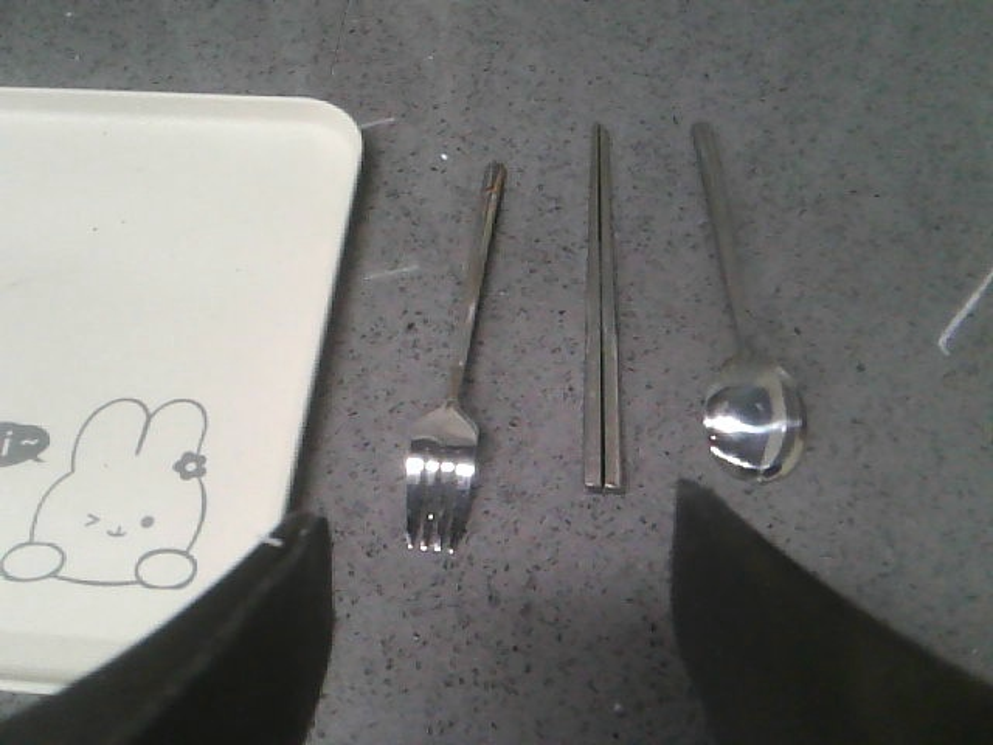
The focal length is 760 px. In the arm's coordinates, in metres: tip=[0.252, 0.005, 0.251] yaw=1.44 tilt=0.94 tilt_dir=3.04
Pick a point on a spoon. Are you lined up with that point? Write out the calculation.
Spoon: pixel (753, 407)
Spot straight below the gripper: (531, 715)
Error right in the picture ~ 0.088 m
Error up in the picture ~ 0.105 m
Picture right, in the arm's axes = (cos(yaw), sin(yaw)) = (cos(1.44), sin(1.44)) = (0.130, 0.991)
Picture up, in the arm's axes = (-sin(yaw), cos(yaw)) = (-0.991, 0.130)
Move = error right * picture right + error up * picture up = 0.088 * (0.130, 0.991) + 0.105 * (-0.991, 0.130) = (-0.093, 0.101) m
New position = tip + move = (0.252, 0.005) + (-0.093, 0.101) = (0.159, 0.106) m
Distance to move = sqrt((-0.093)**2 + 0.101**2) = 0.137 m
Lined up (within 0.02 m)? 0.137 >= 0.02, so no
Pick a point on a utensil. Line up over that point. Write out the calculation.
Utensil: pixel (601, 396)
Spot straight below the gripper: (531, 715)
Error right in the picture ~ 0.031 m
Error up in the picture ~ 0.110 m
Picture right, in the arm's axes = (cos(yaw), sin(yaw)) = (cos(1.44), sin(1.44)) = (0.130, 0.991)
Picture up, in the arm's axes = (-sin(yaw), cos(yaw)) = (-0.991, 0.130)
Move = error right * picture right + error up * picture up = 0.031 * (0.130, 0.991) + 0.110 * (-0.991, 0.130) = (-0.105, 0.045) m
New position = tip + move = (0.252, 0.005) + (-0.105, 0.045) = (0.147, 0.050) m
Distance to move = sqrt((-0.105)**2 + 0.045**2) = 0.114 m
Already lined up (within 0.02 m)? 0.114 >= 0.02, so no
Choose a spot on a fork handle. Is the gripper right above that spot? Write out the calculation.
Fork handle: pixel (494, 177)
Spot straight below the gripper: (531, 715)
Error right in the picture ~ -0.009 m
Error up in the picture ~ 0.228 m
Picture right, in the arm's axes = (cos(yaw), sin(yaw)) = (cos(1.44), sin(1.44)) = (0.130, 0.991)
Picture up, in the arm's axes = (-sin(yaw), cos(yaw)) = (-0.991, 0.130)
Move = error right * picture right + error up * picture up = -0.009 * (0.130, 0.991) + 0.228 * (-0.991, 0.130) = (-0.227, 0.021) m
New position = tip + move = (0.252, 0.005) + (-0.227, 0.021) = (0.025, 0.026) m
Distance to move = sqrt((-0.227)**2 + 0.021**2) = 0.228 m
Lined up (within 0.02 m)? 0.228 >= 0.02, so no
